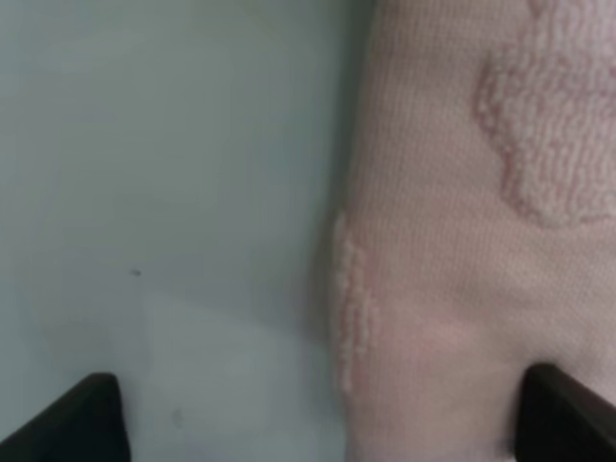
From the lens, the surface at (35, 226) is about 117 mm away.
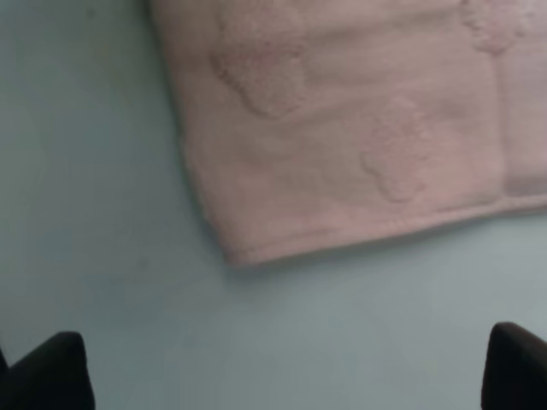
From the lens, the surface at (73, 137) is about 198 mm away.
